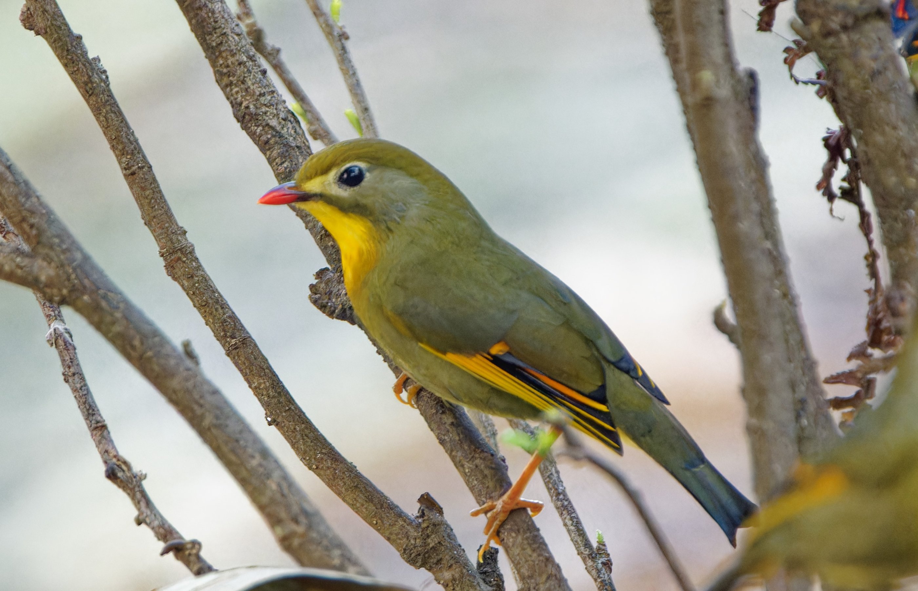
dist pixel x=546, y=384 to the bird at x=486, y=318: 20 mm
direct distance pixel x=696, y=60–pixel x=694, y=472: 123 mm
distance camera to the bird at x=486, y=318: 287 mm
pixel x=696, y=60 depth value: 169 mm
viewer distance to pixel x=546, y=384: 282 mm
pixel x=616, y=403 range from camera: 280 mm
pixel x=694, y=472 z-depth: 269 mm
